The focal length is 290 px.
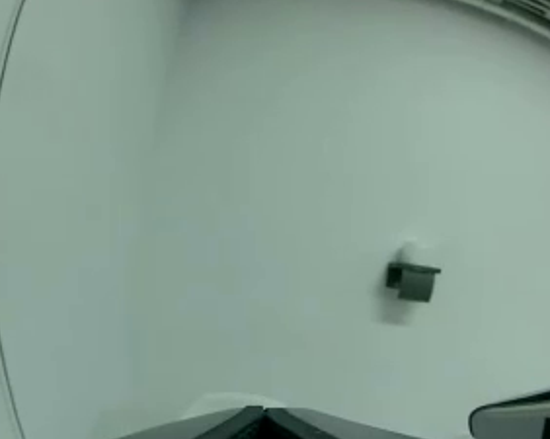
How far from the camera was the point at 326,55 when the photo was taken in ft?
4.185

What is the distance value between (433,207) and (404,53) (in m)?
0.734

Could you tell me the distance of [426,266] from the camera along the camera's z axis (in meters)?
1.031

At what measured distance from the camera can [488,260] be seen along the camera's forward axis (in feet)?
3.671

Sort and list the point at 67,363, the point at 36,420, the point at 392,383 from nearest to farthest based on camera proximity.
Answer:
the point at 36,420
the point at 67,363
the point at 392,383

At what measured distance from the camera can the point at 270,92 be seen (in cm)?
125.5

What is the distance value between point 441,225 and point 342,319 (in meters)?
0.565

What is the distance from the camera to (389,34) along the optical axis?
128.7 centimetres

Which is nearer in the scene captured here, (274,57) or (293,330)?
(293,330)

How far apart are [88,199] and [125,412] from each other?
959mm

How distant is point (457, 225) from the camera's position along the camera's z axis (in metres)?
1.145

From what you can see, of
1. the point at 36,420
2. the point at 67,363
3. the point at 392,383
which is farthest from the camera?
the point at 392,383

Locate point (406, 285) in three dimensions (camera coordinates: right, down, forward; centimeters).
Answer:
(48.4, 23.3, 101.9)

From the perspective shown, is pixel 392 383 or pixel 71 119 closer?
pixel 71 119

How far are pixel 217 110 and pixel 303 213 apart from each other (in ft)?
1.910

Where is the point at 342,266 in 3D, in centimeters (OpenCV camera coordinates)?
(26.5, 18.0, 113.5)

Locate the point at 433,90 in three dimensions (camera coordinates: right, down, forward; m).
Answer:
(0.716, -0.597, 1.237)

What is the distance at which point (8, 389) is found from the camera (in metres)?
0.478

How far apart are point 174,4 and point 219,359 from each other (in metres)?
1.613

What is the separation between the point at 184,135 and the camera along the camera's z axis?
1239 millimetres

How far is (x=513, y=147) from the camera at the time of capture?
119.0 cm

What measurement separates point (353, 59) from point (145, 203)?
44.03 inches

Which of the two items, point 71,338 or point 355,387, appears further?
point 355,387
